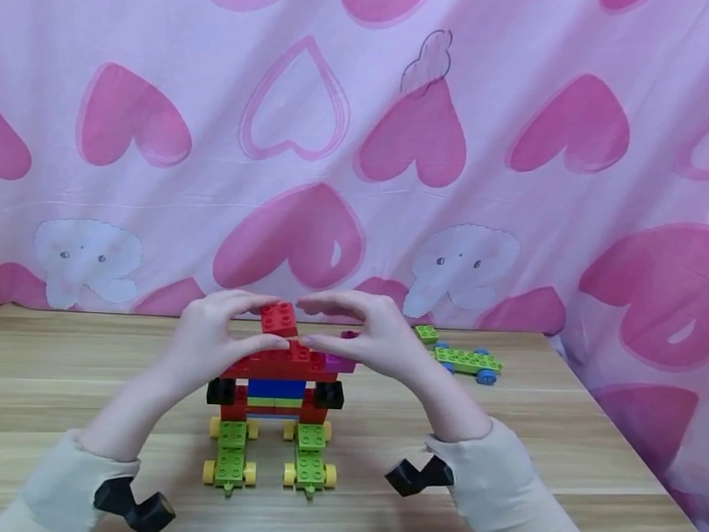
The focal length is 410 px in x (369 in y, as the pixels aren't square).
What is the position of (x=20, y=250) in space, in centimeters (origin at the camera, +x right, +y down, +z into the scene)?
(-51.8, -2.9, 55.9)

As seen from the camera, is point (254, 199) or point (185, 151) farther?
point (254, 199)

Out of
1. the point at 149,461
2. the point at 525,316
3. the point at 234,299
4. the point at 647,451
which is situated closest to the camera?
the point at 234,299

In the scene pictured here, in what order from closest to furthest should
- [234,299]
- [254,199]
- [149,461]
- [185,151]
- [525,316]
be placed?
[234,299], [149,461], [185,151], [254,199], [525,316]

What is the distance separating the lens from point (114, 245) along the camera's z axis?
0.584 meters

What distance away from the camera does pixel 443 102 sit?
57.6 centimetres

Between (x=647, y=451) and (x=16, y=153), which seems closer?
(x=16, y=153)

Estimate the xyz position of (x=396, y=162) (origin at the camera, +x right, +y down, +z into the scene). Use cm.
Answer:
(5.7, -16.3, 60.5)

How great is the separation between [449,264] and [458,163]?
0.186 metres

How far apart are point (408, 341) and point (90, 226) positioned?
1.653 feet

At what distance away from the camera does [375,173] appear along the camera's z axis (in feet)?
1.986

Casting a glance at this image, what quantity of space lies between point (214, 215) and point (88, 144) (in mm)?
195

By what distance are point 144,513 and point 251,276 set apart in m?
0.426

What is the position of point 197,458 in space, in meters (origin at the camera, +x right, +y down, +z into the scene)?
(-0.196, 0.269, 0.478)

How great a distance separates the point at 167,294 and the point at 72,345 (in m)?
0.171

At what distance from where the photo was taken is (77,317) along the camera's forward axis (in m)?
0.644

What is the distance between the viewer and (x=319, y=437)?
47.7 centimetres

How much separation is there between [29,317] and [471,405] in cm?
71.2

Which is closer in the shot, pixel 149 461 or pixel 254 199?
pixel 149 461

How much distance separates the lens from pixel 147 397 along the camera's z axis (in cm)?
29.7

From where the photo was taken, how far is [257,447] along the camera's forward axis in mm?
505

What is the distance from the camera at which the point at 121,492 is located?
28.1 cm

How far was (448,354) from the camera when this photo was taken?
0.692 metres
